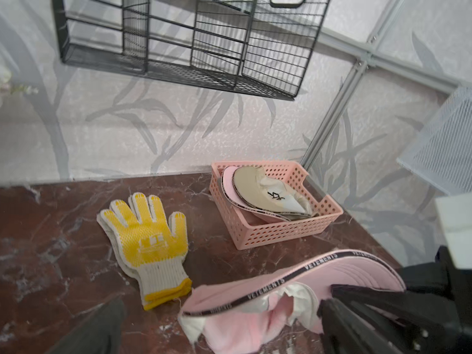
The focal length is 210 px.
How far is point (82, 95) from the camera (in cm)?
42.4
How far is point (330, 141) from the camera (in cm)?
79.9
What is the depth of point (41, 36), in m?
0.350
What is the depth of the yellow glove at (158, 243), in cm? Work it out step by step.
Physical span ≈ 13.6 cm
Edges: (118, 262), (186, 230)
Apparent span = √((186 - 118)² + (262 - 230)²) = 75 px
Distance = focal length × physical span / apparent span = 210 × 13.6 / 75 = 38.1 cm
